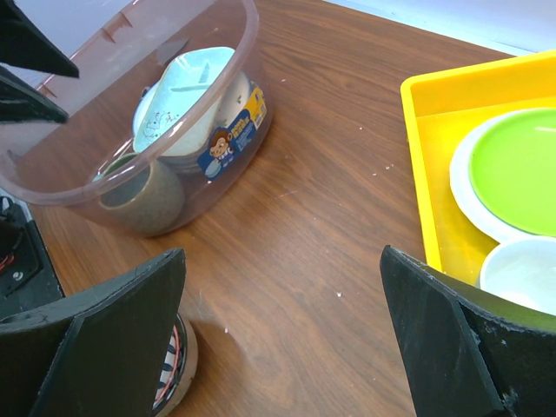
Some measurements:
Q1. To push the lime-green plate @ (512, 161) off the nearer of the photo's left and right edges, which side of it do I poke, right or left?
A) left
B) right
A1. A

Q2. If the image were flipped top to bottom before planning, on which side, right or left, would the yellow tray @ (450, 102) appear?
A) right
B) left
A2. A

